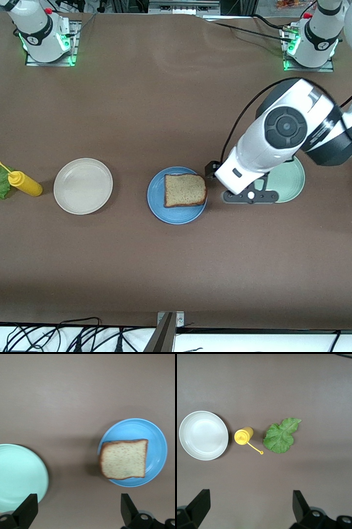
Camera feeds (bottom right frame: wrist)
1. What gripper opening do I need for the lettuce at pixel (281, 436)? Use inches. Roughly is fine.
4 inches
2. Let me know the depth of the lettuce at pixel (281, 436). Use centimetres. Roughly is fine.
56 centimetres
